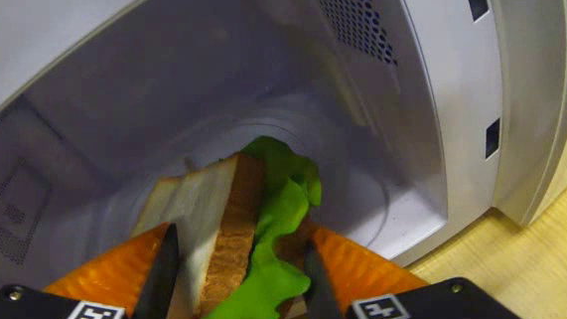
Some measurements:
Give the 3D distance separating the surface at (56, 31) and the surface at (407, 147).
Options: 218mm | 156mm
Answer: 156mm
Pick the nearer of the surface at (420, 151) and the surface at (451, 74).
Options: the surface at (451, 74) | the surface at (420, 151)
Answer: the surface at (451, 74)
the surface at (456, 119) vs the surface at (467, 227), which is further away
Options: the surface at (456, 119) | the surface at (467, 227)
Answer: the surface at (467, 227)
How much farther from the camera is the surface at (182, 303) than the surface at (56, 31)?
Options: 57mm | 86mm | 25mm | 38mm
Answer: 57mm
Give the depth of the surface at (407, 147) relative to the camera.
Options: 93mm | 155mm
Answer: 155mm
